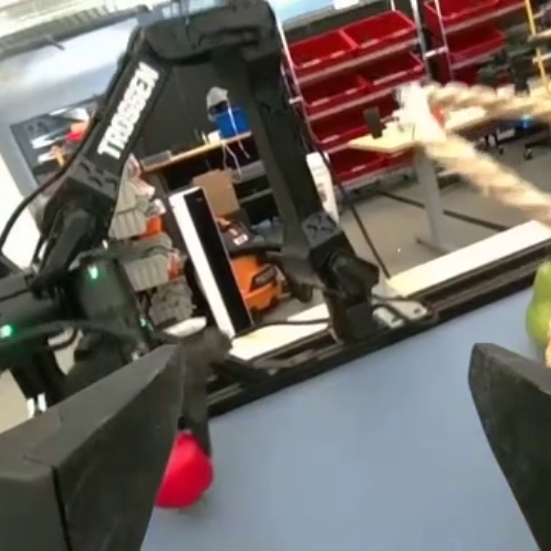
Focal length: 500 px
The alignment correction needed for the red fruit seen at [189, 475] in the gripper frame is 8.7 centimetres left and 25.3 centimetres down.
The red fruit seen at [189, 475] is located 36.4 centimetres from the end effector's fingertips.
